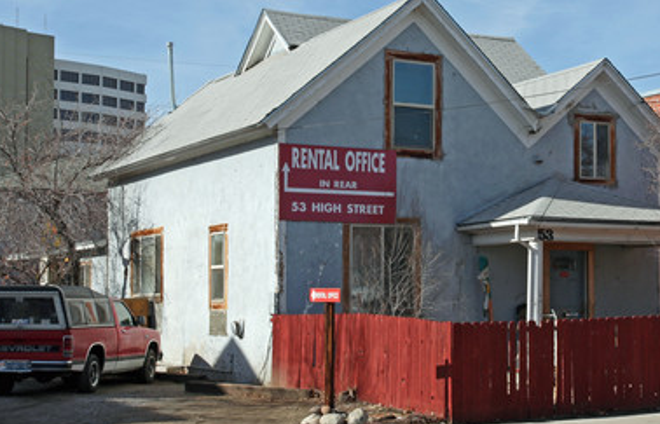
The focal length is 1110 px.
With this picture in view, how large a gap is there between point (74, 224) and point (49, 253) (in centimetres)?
132

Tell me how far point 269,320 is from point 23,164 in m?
14.2

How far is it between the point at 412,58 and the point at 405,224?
3059 mm

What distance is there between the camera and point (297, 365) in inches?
713

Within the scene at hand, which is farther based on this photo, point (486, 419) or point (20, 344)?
point (20, 344)

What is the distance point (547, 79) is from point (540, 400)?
10.2 metres

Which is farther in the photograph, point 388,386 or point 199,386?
point 199,386

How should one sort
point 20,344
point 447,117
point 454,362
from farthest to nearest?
1. point 447,117
2. point 20,344
3. point 454,362

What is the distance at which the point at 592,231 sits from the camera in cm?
1954

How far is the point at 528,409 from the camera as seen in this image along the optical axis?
47.0 feet

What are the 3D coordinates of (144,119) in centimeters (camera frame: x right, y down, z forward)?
(-549, -275, 3334)

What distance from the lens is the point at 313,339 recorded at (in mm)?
17605

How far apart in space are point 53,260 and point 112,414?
1479 centimetres

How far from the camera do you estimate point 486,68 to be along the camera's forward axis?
20.5m

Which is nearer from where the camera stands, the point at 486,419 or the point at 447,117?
the point at 486,419

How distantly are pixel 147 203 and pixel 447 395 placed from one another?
1249 cm

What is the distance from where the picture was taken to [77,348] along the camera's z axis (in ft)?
57.6

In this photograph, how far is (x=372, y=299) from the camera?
770 inches

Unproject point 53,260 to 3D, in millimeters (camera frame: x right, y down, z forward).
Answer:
(-7204, 1263, 29744)

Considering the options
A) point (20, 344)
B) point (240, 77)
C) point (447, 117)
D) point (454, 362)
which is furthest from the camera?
point (240, 77)

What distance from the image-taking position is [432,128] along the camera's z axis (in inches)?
803

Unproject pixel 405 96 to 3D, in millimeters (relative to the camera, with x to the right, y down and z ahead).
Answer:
(1389, -2111, 20216)

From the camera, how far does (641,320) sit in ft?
50.6
